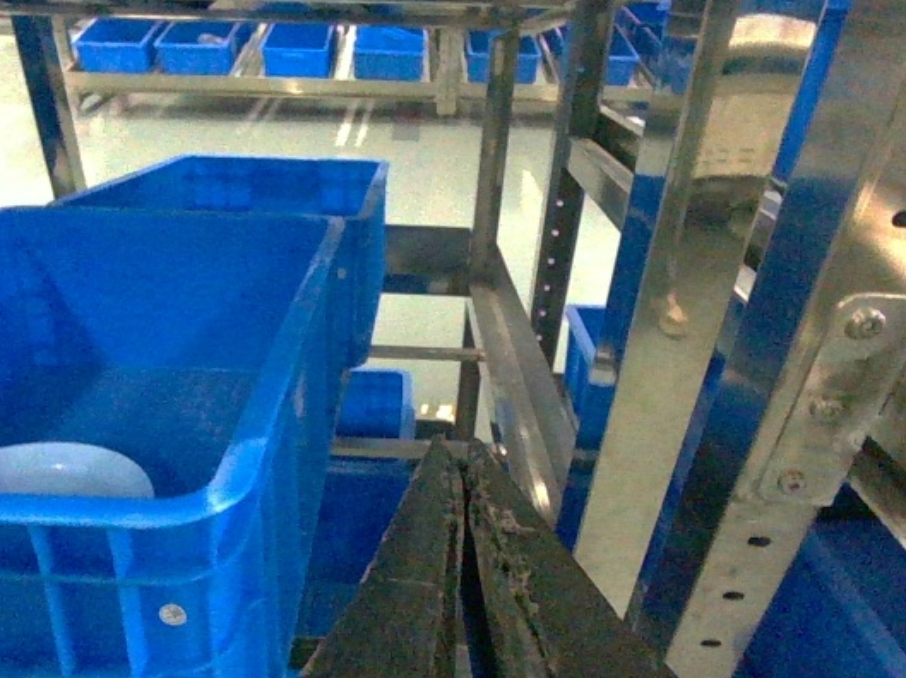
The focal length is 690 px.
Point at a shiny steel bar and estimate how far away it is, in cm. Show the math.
Pixel: (706, 142)
Edge pixels: (629, 208), (745, 246)
Apparent size = √((745 − 629)² + (246 − 208)²) = 122 px
Real size ≈ 4.6 cm
Depth = focal length × real size ÷ apparent size = 690 × 4.6 ÷ 122 = 26.0 cm
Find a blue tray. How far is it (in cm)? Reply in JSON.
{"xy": [221, 399], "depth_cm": 64.3}
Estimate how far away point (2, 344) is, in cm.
64.4
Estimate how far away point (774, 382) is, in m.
0.32
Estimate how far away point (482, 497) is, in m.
0.08
